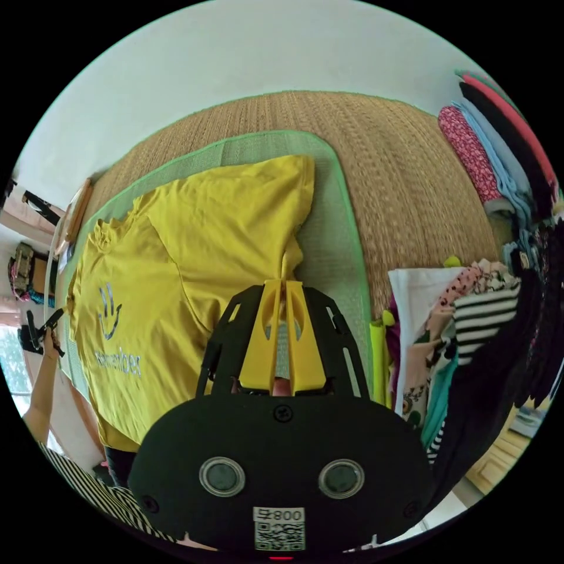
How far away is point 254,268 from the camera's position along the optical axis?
0.250 m

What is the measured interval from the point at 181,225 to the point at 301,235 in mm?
238

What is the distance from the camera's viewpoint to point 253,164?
0.280 m

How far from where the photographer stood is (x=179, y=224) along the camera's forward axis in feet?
0.924

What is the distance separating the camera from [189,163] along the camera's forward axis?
1.029ft

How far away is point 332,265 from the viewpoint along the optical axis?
0.817 ft

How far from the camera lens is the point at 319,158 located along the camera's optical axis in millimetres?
273

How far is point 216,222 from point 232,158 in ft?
0.581

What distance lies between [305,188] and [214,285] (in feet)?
0.754

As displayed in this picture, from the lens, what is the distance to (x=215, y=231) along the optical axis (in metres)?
0.267

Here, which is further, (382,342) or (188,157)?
(188,157)

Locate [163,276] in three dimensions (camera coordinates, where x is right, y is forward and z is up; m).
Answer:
(-0.241, 0.278, 0.023)

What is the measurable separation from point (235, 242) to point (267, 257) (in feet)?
0.205

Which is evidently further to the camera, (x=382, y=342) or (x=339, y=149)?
(x=339, y=149)

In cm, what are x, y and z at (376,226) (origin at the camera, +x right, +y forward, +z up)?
(16.2, 24.7, 10.6)

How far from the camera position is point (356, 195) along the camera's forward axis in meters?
0.257

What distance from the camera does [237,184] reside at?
27.8cm

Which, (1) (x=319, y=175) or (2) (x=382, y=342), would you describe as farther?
(1) (x=319, y=175)

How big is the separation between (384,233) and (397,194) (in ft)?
0.340

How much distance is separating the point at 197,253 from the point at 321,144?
0.352 metres

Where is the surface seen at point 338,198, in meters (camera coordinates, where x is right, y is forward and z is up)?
(0.100, 0.259, 0.160)
